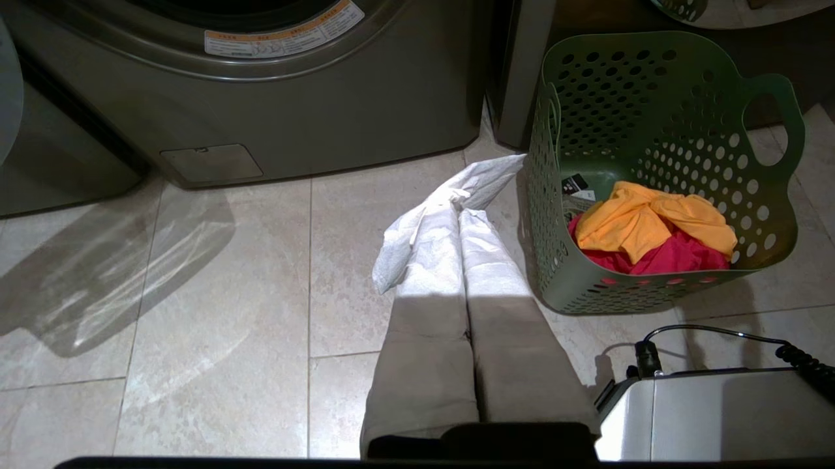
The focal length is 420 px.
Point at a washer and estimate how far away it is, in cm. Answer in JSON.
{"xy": [256, 90], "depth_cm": 69.0}
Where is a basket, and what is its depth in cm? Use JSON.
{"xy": [644, 96], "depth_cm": 74.2}
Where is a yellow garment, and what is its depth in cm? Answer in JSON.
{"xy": [622, 225], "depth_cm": 63.0}
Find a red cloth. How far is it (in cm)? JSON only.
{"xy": [682, 255], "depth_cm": 59.1}
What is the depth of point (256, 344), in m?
0.79
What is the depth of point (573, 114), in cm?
78.3
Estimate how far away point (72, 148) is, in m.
0.79
